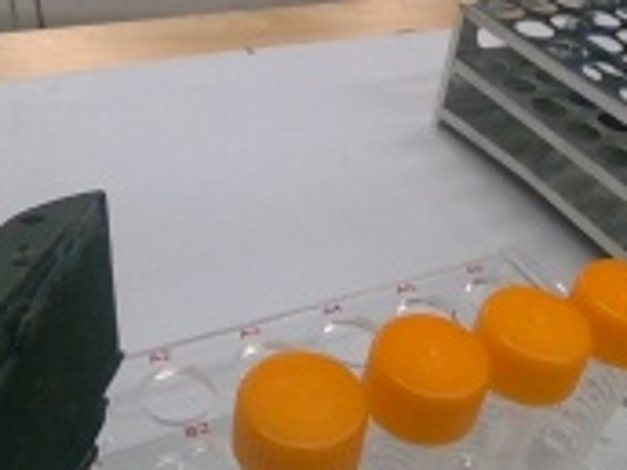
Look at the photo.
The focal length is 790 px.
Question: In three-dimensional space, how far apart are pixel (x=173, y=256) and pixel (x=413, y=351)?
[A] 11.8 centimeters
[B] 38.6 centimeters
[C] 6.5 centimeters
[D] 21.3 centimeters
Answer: D

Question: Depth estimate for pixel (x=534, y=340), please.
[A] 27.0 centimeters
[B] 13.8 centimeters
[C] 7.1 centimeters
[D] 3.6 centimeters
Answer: B

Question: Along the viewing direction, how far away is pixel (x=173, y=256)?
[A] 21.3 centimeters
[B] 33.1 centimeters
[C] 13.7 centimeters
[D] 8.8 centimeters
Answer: B

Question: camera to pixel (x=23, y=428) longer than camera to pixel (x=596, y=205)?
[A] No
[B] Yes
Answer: A

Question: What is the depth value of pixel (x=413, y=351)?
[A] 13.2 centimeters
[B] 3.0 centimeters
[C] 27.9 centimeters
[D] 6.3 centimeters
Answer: A

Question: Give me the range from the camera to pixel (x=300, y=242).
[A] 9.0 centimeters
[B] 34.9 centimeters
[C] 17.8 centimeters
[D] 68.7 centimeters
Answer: B

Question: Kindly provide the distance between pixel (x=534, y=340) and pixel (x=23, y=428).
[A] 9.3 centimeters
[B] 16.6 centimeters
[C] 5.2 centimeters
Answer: A

